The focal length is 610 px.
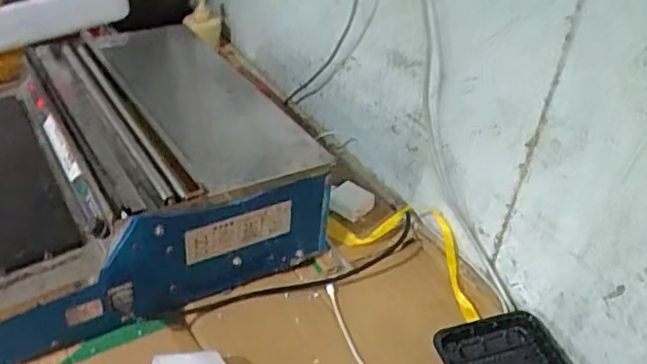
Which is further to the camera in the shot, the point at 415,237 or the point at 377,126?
the point at 377,126

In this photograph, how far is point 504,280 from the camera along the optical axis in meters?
0.774

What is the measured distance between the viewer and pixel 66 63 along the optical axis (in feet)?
2.866

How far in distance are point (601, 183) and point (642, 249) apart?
0.245 ft

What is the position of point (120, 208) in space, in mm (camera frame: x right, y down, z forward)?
(-208, 28, 614)

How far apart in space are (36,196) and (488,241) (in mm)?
562

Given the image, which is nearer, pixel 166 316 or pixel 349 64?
pixel 166 316

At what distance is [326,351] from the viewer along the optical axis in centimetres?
71.5

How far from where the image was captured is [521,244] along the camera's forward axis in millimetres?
746

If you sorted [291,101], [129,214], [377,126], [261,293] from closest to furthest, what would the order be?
[129,214] → [261,293] → [377,126] → [291,101]

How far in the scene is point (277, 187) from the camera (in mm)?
716

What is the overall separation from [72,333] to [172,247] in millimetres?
143

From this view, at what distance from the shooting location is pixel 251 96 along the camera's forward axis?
88.0cm

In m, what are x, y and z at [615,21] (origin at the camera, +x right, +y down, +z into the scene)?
(0.271, -0.149, 0.583)

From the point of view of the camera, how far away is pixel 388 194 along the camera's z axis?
0.956 m

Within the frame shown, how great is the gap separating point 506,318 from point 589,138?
0.235m

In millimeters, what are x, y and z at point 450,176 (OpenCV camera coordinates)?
(170, -8, 825)

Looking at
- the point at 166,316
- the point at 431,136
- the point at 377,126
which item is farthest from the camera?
the point at 377,126

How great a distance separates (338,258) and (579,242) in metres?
0.297

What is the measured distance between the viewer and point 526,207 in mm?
726

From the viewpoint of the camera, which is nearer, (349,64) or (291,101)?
(349,64)

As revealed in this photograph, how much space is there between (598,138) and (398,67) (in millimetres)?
327

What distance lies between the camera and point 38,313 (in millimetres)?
625
